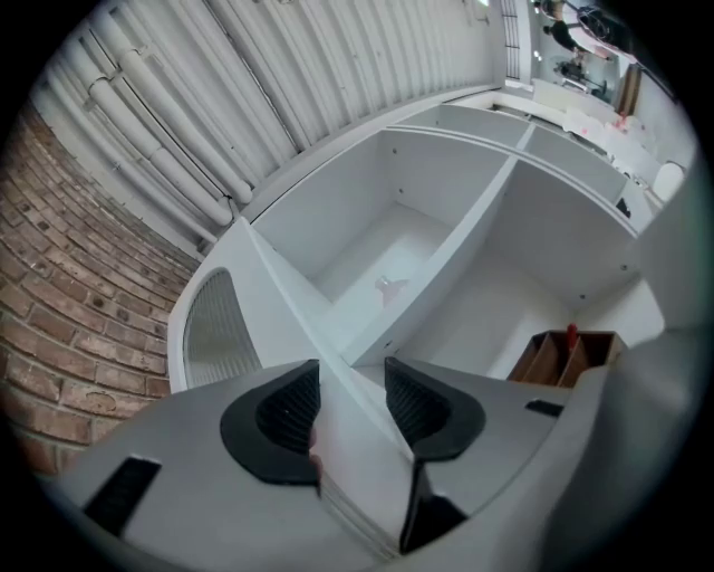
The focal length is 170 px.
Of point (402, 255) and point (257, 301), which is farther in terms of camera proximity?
point (402, 255)

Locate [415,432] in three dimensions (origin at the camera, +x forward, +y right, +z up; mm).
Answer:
(64, 30, -76)

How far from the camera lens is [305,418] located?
79mm

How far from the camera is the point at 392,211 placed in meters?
0.52

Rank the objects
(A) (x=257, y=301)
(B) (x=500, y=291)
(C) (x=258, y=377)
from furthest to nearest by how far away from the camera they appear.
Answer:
(B) (x=500, y=291), (A) (x=257, y=301), (C) (x=258, y=377)

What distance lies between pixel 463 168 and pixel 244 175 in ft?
4.15

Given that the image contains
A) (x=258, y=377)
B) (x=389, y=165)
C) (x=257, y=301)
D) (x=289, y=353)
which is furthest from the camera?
(x=389, y=165)

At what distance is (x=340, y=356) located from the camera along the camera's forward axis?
0.448 ft

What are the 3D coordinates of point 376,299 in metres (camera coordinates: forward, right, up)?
(0.413, 0.054, -0.048)

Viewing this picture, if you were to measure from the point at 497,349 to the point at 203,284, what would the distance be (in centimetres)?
54.7

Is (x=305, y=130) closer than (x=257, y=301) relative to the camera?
No

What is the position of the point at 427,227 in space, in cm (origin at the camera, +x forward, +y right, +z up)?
(45.3, 21.1, 15.5)

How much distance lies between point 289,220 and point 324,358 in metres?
0.32

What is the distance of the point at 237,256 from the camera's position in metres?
0.18

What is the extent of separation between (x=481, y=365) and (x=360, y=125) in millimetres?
1560

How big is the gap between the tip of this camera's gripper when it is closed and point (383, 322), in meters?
0.04

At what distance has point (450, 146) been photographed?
0.829ft

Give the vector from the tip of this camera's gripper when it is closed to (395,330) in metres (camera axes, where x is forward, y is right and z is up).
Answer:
(0.043, 0.030, 0.007)

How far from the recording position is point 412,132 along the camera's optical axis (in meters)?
0.29

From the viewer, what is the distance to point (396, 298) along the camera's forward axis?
5.69 inches

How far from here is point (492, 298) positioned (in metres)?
0.32

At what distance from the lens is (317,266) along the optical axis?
474 mm

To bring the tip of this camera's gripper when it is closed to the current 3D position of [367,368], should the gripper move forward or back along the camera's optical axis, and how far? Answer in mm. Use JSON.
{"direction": "forward", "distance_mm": 43}

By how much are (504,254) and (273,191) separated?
47.34 inches

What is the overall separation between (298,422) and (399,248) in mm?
444

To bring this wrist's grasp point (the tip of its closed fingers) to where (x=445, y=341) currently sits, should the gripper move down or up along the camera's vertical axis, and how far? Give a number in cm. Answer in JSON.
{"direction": "down", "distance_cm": 7.3}
